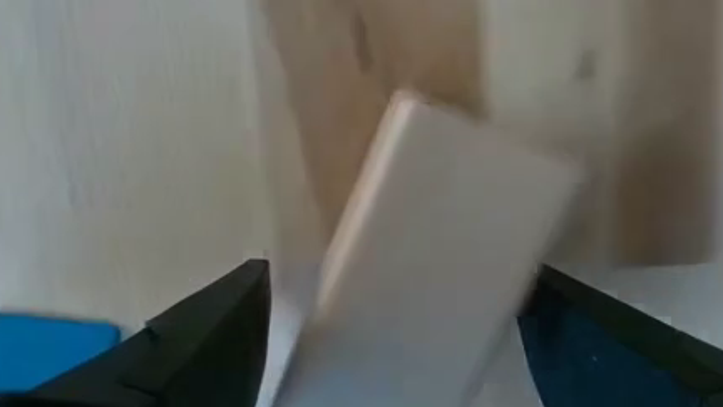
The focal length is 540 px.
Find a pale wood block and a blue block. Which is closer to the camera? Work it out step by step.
Pale wood block: at (417, 282), depth ≈ 8.8 cm
Blue block: at (32, 349), depth ≈ 11.6 cm
Comparison: 8.8 < 11.6
Answer: pale wood block
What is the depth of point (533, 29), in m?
0.10
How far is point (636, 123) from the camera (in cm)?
10.4
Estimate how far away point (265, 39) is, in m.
0.10
